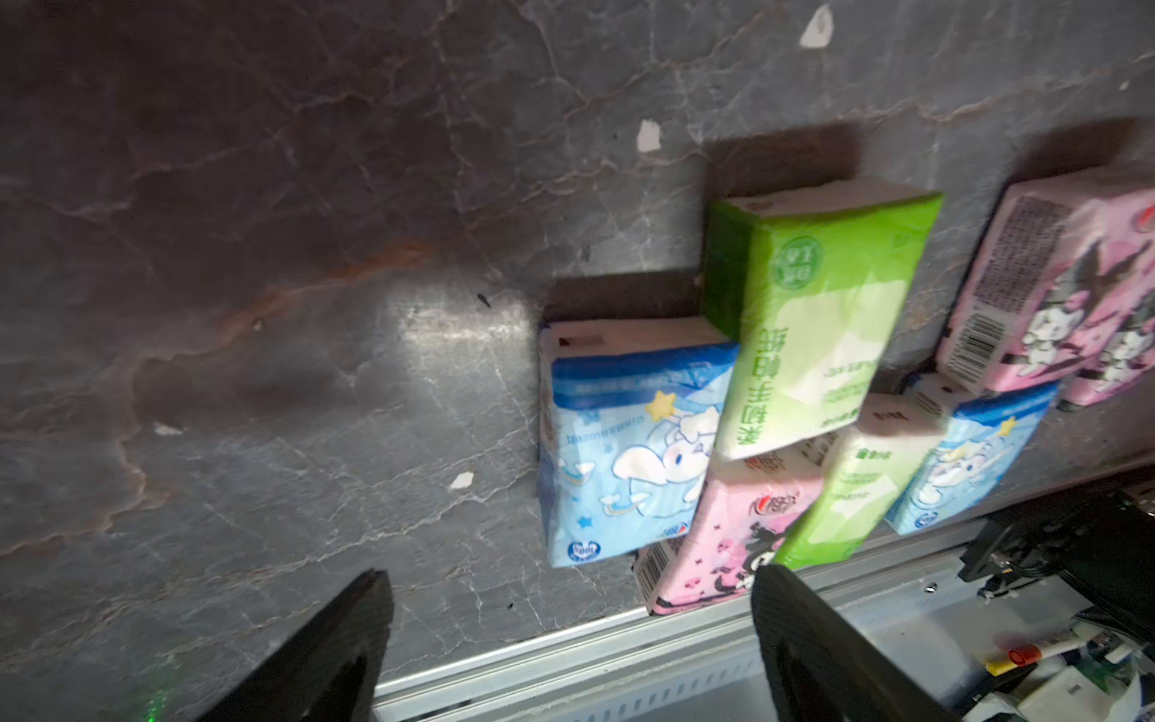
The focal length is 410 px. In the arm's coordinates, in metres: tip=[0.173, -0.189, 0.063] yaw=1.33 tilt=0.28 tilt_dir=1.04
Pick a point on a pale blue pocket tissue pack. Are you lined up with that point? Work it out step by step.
Pale blue pocket tissue pack: pixel (635, 379)
Going straight down, the gripper lands at: (543, 478)
Error right in the picture: about 0.024 m
Error up in the picture: about 0.033 m
Picture right, in the arm's axes = (cos(yaw), sin(yaw)) = (cos(1.33), sin(1.33)) = (0.238, 0.971)
Picture up, in the arm's axes = (-sin(yaw), cos(yaw)) = (-0.971, 0.238)
Move = error right * picture right + error up * picture up = 0.024 * (0.238, 0.971) + 0.033 * (-0.971, 0.238) = (-0.026, 0.031) m
Target = tip + move = (0.173, -0.189) + (-0.026, 0.031) = (0.147, -0.158) m
Length of the move = sqrt((-0.026)^2 + 0.031^2) = 0.040 m
Lined up (within 0.02 m)? 0.040 >= 0.02, so no
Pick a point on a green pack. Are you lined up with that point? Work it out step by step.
Green pack: pixel (812, 254)
Going straight down, the gripper lands at: (543, 478)
Error right in the picture: about 0.067 m
Error up in the picture: about 0.061 m
Picture right, in the arm's axes = (cos(yaw), sin(yaw)) = (cos(1.33), sin(1.33)) = (0.238, 0.971)
Picture up, in the arm's axes = (-sin(yaw), cos(yaw)) = (-0.971, 0.238)
Move = error right * picture right + error up * picture up = 0.067 * (0.238, 0.971) + 0.061 * (-0.971, 0.238) = (-0.043, 0.080) m
Target = tip + move = (0.173, -0.189) + (-0.043, 0.080) = (0.130, -0.109) m
Length of the move = sqrt((-0.043)^2 + 0.080^2) = 0.091 m
Lined up (within 0.02 m)? 0.091 >= 0.02, so no
